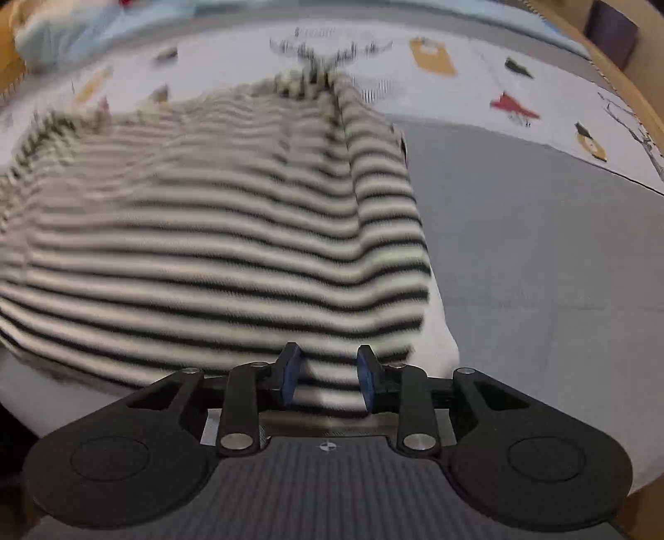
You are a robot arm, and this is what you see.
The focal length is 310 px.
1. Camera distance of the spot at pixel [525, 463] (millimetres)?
45
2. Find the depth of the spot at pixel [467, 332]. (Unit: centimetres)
19.7
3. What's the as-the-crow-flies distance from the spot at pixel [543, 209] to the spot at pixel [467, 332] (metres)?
0.156
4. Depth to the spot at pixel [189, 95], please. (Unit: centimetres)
32.2
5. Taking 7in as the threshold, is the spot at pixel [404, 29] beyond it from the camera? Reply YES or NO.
YES
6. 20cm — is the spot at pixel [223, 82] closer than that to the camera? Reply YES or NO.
NO
